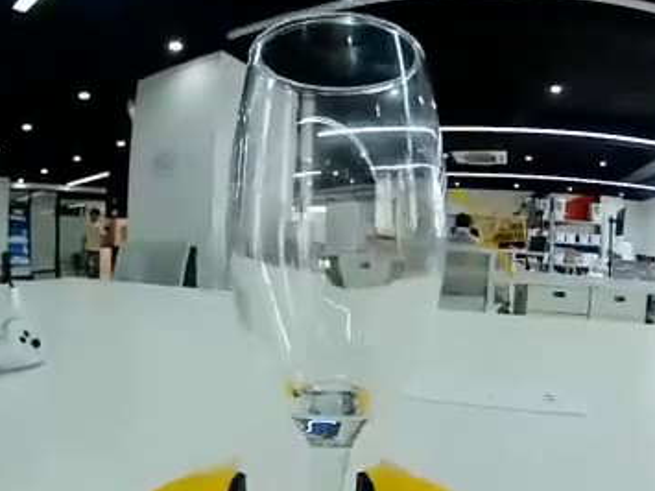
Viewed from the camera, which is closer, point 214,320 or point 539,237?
point 214,320

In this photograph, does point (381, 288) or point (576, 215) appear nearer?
point (381, 288)

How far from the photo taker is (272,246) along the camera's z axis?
0.092 m

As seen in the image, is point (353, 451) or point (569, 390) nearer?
point (353, 451)

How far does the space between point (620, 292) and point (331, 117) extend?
8.146ft

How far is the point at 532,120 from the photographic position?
4.263 meters

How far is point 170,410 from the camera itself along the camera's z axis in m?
0.347

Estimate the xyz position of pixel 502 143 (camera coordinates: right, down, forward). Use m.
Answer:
(2.444, -1.460, 4.933)

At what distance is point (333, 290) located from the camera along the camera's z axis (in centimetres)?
9.1

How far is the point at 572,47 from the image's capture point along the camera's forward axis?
2629 mm

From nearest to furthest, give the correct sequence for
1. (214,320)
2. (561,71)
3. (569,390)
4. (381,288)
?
(381,288)
(569,390)
(214,320)
(561,71)

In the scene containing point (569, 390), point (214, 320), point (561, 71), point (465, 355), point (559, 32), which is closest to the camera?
point (569, 390)

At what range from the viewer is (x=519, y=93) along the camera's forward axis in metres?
3.720

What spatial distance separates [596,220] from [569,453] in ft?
19.042

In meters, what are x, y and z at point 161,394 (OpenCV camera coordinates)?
(-0.186, 0.166, 0.388)

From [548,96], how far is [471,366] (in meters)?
4.288

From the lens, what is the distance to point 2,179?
5.179 metres

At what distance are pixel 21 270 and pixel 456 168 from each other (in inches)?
273.60

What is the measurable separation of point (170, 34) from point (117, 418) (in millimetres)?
3400

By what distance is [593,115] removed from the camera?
12.352 feet

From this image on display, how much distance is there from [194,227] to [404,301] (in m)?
2.868

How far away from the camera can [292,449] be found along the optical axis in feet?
0.954

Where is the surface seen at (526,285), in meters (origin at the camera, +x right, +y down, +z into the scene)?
(1.202, 0.213, 2.125)
